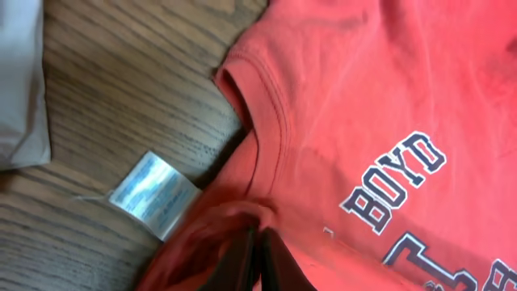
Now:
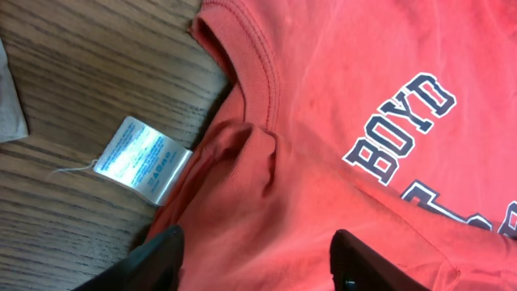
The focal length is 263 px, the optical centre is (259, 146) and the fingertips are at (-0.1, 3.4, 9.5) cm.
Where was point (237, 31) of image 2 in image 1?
[256, 83]
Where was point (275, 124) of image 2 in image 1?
[283, 171]
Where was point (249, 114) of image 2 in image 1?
[261, 160]
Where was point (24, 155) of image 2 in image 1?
[43, 180]
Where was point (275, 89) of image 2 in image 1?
[286, 138]
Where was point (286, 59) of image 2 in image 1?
[298, 112]
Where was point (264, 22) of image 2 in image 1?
[281, 77]
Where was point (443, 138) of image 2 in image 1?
[434, 193]
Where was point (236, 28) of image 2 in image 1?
[256, 80]
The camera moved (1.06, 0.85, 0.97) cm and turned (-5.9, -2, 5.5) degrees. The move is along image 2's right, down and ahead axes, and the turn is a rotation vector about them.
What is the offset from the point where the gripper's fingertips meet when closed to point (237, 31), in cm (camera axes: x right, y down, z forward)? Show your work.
Match in image 1: (256, 83)
Lens distortion: small
Corrected for the turn = (256, 83) rotated by (5.9, 2, -5.5) degrees = (258, 54)
Parallax in y = 54 − 31 = 23 px
Pixels from centre = 54 − 146 = -92 px
Depth = (focal length × move down − pixels from centre × move ahead) / parallax = (263 × 0.85 − (-92) × 0.97) / 23 = (223.55 − (-89.24)) / 23 = 312.79 / 23 = 13.6 cm
Right of the camera = (x − centre x) × depth / focal length = (237 − 259) × 13.6 / 263 = -1.1 cm
Down from the camera = (y − centre y) × depth / focal length = (31 − 146) × 13.6 / 263 = -5.9 cm
From the fingertips = (right, down, depth) − fingertips = (-1.1, -5.9, 13.6) − (-0.1, 3.4, 9.5) = (-1.0, -9.3, 4.1) cm
Is that point where the fingertips would close? no
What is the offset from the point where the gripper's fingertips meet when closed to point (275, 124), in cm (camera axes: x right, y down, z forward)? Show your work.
Match in image 1: (283, 171)
Lens distortion: small
Corrected for the turn = (283, 171) rotated by (5.9, 2, -5.5) degrees = (293, 141)
Parallax in x = 293 − 275 = 18 px
Pixels from centre = 293 − 259 = 34 px
Depth = (focal length × move right − pixels from centre × move ahead) / parallax = (263 × 1.06 − 34 × 0.97) / 18 = (278.78 − 32.98) / 18 = 245.8 / 18 = 13.7 cm
Right of the camera = (x − centre x) × depth / focal length = (275 − 259) × 13.7 / 263 = 0.8 cm
Down from the camera = (y − centre y) × depth / focal length = (124 − 146) × 13.7 / 263 = -1.1 cm
From the fingertips = (right, down, depth) − fingertips = (0.8, -1.1, 13.7) − (-0.1, 3.4, 9.5) = (0.9, -4.5, 4.2) cm
Is that point where the fingertips would close? no
